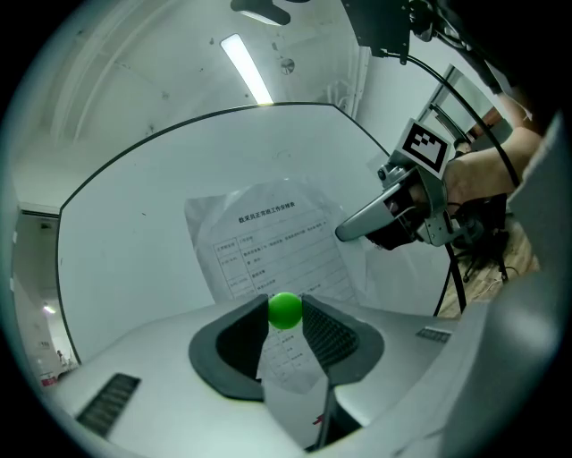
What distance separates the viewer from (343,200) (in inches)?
10.97

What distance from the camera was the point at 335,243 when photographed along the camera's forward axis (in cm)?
23.9

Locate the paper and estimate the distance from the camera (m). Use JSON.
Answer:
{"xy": [267, 241], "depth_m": 0.210}

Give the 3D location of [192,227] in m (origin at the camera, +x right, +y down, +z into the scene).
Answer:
(-0.149, -0.001, 0.191)

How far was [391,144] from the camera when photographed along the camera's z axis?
7.023 ft

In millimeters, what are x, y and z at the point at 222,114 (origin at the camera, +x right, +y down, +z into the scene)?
(-177, -320, 294)

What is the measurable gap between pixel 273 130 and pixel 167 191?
28.9 cm

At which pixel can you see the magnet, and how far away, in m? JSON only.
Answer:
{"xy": [284, 309], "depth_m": 0.105}

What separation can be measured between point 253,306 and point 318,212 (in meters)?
0.21

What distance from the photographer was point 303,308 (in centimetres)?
10.4

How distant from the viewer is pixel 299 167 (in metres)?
0.28

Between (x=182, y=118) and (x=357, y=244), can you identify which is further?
(x=182, y=118)

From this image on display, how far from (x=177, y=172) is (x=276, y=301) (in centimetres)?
29.3

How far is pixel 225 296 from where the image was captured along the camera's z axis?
6.70 inches

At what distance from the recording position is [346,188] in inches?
11.57

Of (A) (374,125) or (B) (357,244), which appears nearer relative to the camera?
(B) (357,244)

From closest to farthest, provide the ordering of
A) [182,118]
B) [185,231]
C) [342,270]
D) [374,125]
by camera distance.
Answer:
[185,231], [342,270], [182,118], [374,125]

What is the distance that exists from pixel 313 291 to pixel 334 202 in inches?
7.06

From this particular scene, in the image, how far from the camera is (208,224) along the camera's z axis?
199 mm
